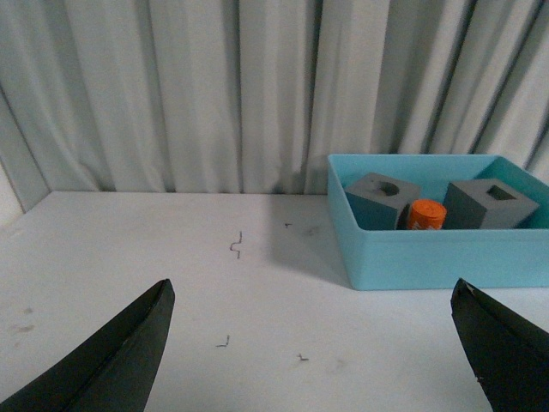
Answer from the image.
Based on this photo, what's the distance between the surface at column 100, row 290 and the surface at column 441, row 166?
58.6 cm

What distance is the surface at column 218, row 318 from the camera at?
42.3 cm

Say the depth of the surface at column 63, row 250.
53.2 cm

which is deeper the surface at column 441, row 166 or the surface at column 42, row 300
the surface at column 441, row 166

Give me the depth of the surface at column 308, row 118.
59.2 cm

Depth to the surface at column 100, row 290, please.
46.2 cm

